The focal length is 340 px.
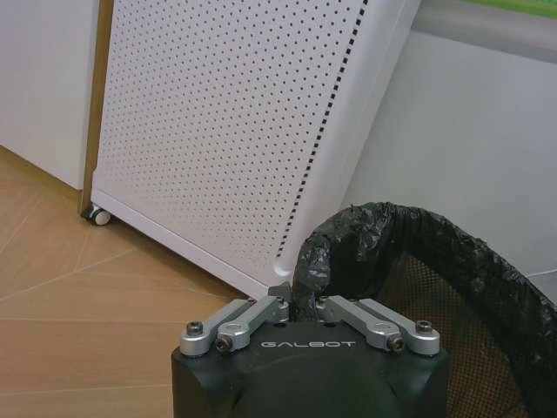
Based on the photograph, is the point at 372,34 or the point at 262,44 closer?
the point at 372,34

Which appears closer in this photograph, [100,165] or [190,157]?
[190,157]

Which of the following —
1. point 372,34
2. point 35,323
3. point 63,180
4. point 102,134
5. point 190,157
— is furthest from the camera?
point 63,180

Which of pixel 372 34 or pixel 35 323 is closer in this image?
pixel 372 34

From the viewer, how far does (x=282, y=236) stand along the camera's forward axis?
650 mm

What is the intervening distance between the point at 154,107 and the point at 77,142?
261 mm

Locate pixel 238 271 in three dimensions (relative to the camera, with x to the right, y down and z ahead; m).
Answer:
(-0.087, 0.118, 0.712)

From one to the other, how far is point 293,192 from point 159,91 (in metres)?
0.35

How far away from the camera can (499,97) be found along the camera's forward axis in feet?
2.78

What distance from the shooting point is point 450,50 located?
34.30 inches

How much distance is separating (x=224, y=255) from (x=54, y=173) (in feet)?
1.77

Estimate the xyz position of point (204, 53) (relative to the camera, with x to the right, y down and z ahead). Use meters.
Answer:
(-0.141, -0.299, 0.636)

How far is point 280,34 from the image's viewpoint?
0.56 m

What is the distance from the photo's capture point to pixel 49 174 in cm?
96.0

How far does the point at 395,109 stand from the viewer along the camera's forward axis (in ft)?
3.15

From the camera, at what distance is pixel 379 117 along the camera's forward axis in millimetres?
981

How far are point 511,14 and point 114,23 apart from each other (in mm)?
901

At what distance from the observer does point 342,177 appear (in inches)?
29.06

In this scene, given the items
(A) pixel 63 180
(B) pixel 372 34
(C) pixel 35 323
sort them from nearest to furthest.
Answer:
1. (B) pixel 372 34
2. (C) pixel 35 323
3. (A) pixel 63 180

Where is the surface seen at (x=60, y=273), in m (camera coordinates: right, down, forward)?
(-0.446, 0.121, 0.691)

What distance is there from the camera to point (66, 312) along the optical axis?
60.9 cm

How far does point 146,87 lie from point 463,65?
0.77m

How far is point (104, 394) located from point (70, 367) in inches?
2.94
